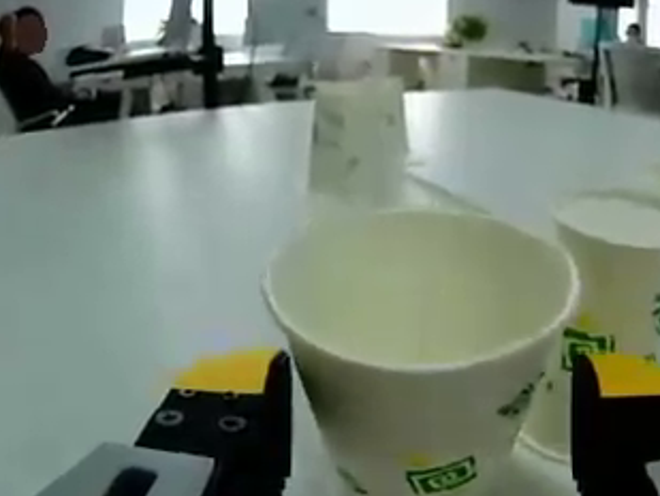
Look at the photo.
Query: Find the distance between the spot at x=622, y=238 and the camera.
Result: The spot at x=622, y=238 sits about 10.8 cm away.
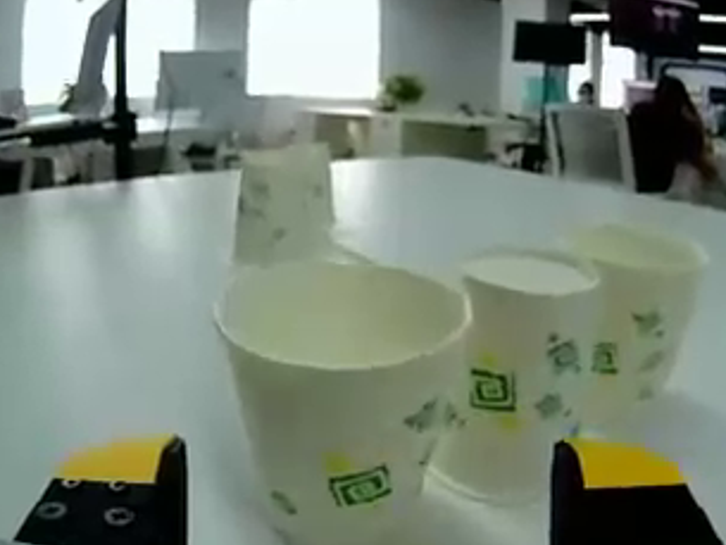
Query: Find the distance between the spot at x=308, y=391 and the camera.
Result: The spot at x=308, y=391 sits about 11.5 cm away.
